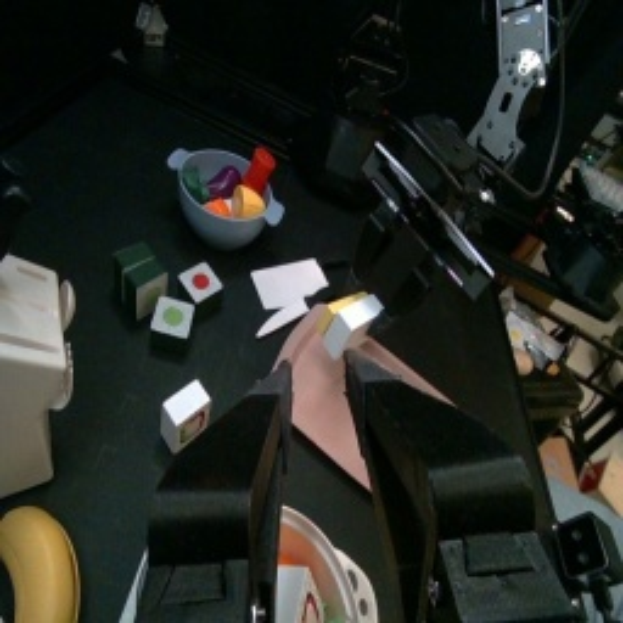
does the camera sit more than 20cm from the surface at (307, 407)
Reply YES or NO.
YES

